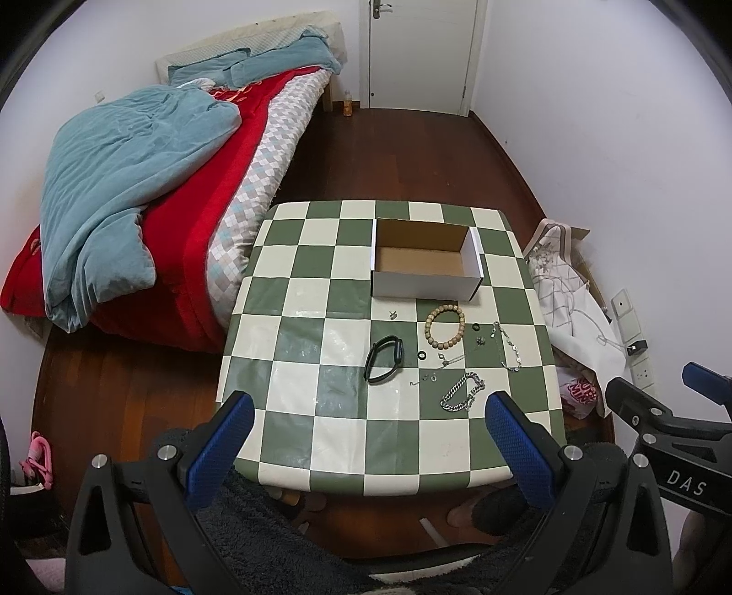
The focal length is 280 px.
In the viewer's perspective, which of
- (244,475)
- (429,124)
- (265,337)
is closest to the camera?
(244,475)

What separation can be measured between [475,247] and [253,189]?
555 mm

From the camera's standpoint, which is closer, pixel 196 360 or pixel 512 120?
pixel 196 360

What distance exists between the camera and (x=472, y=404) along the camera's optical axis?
0.390 metres

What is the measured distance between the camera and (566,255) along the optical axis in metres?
0.865

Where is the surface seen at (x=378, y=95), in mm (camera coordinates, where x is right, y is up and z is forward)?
(80, 1783, 1835)

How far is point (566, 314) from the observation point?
74.5 cm

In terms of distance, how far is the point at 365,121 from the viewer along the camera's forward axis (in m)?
1.797

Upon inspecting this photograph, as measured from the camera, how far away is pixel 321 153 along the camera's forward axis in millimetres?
1529

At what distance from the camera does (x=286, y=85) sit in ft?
3.596

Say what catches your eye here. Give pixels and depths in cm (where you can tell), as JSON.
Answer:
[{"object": "heavy silver chain bracelet", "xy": [462, 392]}, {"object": "closed door", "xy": [421, 51]}, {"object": "black band", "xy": [383, 359]}, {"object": "open white cardboard box", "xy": [426, 284], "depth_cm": 44.0}, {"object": "thin silver bracelet", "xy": [508, 347]}, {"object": "wooden bead bracelet", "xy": [445, 327]}]

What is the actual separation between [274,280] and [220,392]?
0.737ft

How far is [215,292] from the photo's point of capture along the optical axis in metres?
0.519

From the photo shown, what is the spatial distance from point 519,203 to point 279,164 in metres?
1.286

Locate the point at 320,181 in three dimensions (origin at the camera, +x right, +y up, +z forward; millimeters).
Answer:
(-255, 682, 1368)

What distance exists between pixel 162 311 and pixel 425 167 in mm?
1480

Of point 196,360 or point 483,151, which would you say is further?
point 483,151

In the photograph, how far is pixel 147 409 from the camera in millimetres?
763
